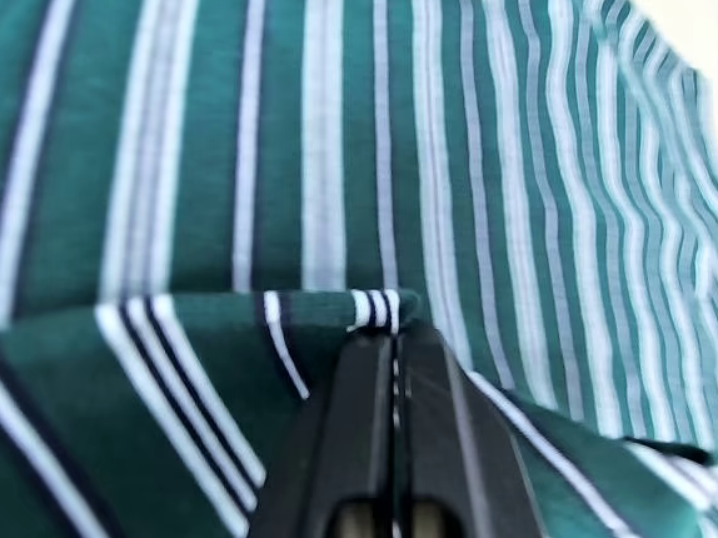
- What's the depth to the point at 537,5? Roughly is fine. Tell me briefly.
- Around 194 millimeters.
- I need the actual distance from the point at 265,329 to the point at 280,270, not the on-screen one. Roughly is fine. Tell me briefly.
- Best guess: 23 millimeters.
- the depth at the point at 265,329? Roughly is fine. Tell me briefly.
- Maybe 84 millimeters.
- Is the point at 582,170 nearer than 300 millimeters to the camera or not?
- Yep.
